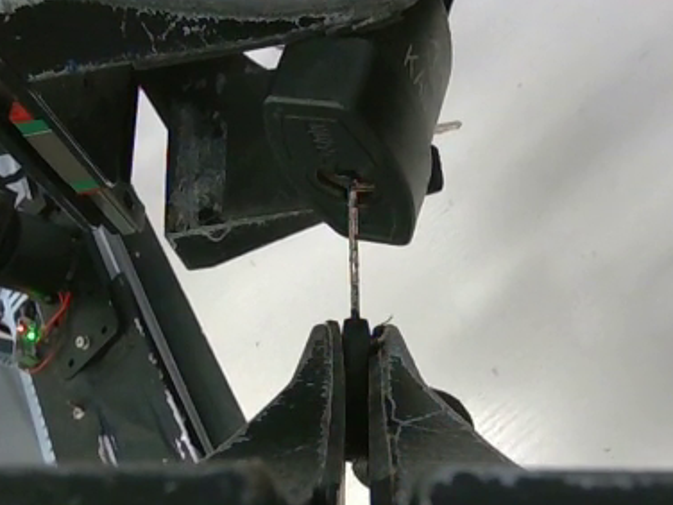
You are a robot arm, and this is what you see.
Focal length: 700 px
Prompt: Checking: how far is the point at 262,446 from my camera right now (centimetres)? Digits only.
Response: 8.3

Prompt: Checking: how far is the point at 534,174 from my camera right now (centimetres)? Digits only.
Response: 39.3

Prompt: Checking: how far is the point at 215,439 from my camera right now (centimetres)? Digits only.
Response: 47.1

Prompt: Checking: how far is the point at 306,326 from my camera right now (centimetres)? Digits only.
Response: 44.9

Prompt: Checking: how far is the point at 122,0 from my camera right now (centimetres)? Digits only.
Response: 12.7

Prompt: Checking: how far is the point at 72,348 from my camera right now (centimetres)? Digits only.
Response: 54.9

